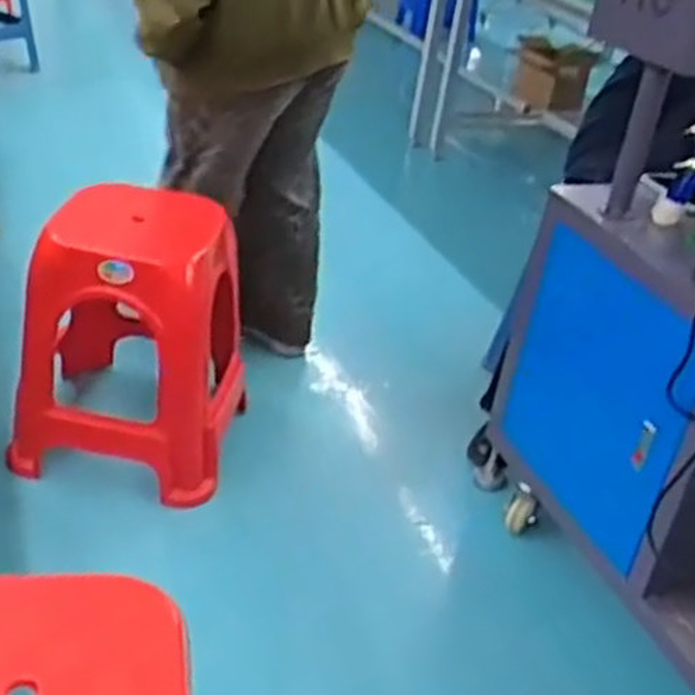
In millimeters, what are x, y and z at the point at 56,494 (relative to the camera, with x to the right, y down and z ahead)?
(-586, 296, 1859)

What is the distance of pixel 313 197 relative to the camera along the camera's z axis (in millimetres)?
2254

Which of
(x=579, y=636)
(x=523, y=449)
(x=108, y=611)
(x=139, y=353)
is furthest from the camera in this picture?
(x=139, y=353)

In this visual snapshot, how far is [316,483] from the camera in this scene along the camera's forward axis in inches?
82.93

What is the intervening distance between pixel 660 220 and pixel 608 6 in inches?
14.24

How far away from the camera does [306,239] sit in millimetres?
2285

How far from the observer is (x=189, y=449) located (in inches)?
70.18

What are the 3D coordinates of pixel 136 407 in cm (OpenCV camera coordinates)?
(-48.7, 13.9, 213.8)

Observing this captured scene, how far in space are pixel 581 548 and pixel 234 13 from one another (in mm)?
1186

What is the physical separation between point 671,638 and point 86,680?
3.255 feet

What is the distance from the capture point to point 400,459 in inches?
85.58

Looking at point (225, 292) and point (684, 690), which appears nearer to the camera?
point (684, 690)

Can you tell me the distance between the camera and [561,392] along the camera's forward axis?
5.465ft

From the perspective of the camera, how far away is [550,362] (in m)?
1.68

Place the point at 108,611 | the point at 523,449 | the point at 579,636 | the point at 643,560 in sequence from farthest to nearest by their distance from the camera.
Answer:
the point at 523,449 > the point at 579,636 > the point at 643,560 > the point at 108,611

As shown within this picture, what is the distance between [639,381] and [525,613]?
52.2 cm

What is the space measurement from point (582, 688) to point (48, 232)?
1.23 metres

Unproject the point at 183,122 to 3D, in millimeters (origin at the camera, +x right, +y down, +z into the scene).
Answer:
(-358, -491, 2037)

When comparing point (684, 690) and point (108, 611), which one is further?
point (684, 690)

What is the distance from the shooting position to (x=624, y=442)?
5.095 feet

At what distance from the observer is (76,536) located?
1843mm

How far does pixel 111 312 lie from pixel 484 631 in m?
1.06

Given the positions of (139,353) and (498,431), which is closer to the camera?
(498,431)
